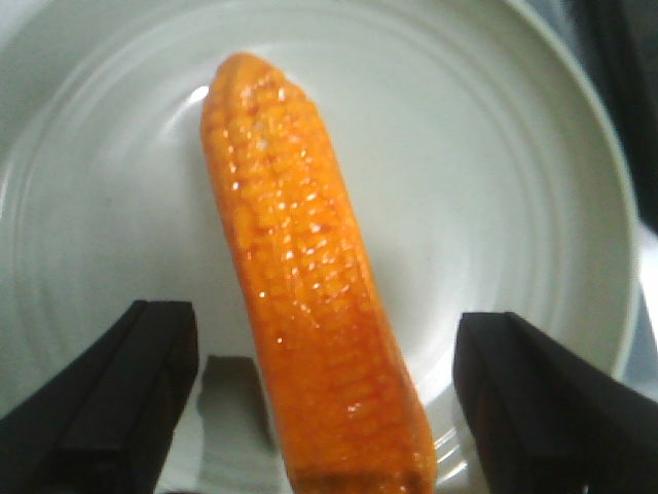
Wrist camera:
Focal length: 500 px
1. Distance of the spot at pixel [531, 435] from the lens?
About 0.075 m
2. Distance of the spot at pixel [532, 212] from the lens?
About 0.163 m
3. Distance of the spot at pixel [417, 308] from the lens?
About 0.162 m
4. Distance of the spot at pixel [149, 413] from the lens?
About 0.079 m
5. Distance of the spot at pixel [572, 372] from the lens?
About 0.082 m
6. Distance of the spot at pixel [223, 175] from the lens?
About 0.122 m
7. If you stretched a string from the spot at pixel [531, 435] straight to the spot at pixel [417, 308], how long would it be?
About 0.087 m
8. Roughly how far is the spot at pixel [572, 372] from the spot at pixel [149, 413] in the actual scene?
About 0.068 m
